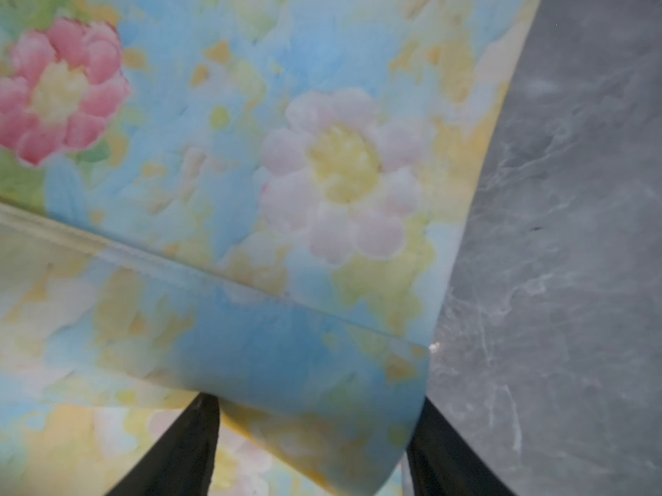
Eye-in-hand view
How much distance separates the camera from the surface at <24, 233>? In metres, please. 0.073
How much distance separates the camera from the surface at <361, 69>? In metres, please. 0.084
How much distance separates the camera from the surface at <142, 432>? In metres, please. 0.109
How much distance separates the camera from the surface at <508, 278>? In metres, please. 0.111
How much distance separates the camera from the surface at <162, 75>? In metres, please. 0.085
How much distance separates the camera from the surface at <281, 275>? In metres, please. 0.080
